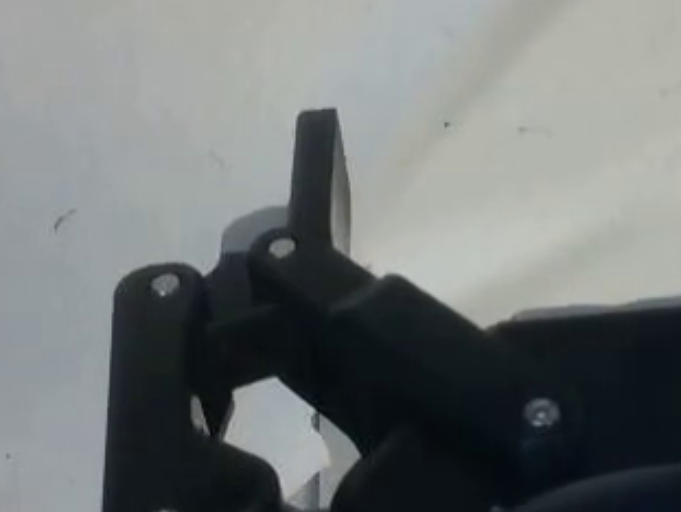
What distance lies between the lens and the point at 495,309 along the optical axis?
0.699 meters

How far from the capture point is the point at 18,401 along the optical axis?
0.709 meters

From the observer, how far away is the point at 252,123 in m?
0.621

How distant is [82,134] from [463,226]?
0.190m

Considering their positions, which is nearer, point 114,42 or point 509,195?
point 114,42

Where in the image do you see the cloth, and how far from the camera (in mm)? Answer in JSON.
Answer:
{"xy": [20, 16], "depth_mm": 580}

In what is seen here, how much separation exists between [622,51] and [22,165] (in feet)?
0.924

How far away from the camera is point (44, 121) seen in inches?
24.04

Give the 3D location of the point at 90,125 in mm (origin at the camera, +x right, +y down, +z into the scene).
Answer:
(-113, -59, 614)

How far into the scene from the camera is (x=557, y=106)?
630mm

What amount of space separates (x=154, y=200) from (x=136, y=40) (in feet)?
0.276

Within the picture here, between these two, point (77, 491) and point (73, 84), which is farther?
point (77, 491)

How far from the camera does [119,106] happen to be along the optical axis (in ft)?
1.999

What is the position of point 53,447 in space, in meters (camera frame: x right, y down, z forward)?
(-0.156, 0.104, 0.730)

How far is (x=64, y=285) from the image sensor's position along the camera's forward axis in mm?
666

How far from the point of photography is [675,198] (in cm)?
66.8

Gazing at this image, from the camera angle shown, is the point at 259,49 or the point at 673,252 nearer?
the point at 259,49
